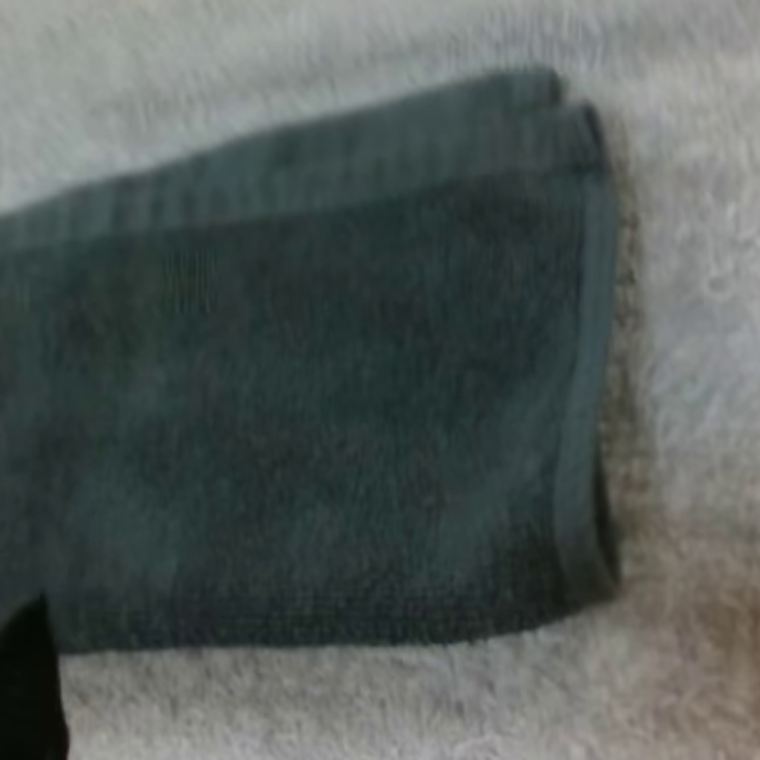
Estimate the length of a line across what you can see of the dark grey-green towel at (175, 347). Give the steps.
Real size ~ 14.4 cm
Endpoints: (171, 165), (182, 644)
Size in the image = sqrt((182 - 171)**2 + (644 - 165)**2) = 479 px
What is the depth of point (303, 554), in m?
0.284
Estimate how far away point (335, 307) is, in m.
0.299
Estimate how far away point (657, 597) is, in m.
0.260
